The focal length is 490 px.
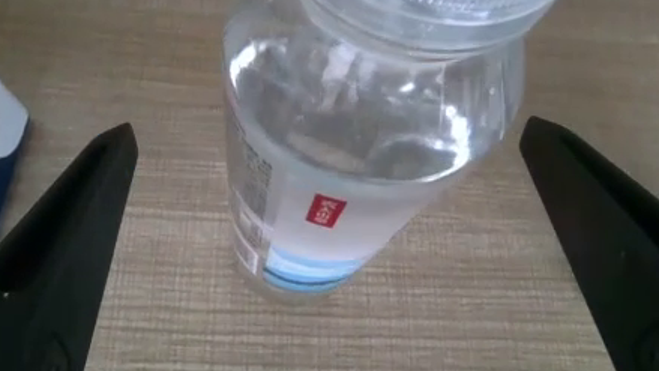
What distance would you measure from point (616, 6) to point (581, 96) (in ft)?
0.267

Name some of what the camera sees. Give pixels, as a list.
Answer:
- clear plastic water bottle (367,164)

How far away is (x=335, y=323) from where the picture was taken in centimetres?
22.0

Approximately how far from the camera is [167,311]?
209mm

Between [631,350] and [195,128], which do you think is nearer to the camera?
[631,350]

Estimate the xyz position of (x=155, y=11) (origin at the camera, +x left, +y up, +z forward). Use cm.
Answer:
(9.8, 9.8, 26.4)

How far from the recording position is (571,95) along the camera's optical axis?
0.951ft

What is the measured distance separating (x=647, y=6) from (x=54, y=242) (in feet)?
1.233

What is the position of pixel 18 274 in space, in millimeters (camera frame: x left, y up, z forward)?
(48, -14, 72)

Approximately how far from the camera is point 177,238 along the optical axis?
0.222m

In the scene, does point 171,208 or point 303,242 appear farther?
point 171,208

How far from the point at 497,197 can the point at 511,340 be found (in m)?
0.069

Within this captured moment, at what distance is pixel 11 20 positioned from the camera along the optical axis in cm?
24.5

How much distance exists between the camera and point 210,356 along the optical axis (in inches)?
8.12

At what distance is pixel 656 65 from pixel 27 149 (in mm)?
357

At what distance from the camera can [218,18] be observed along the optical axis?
0.885ft

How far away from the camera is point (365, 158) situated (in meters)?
0.078

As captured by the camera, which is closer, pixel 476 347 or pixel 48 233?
pixel 48 233
